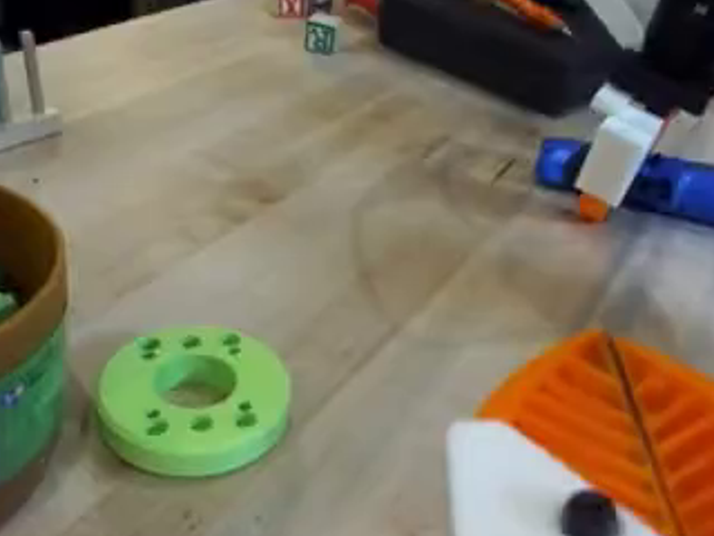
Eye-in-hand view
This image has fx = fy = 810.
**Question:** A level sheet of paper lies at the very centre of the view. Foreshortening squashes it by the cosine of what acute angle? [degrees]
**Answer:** 57°

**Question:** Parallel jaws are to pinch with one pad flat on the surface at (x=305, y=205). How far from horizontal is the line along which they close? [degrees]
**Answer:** 90°

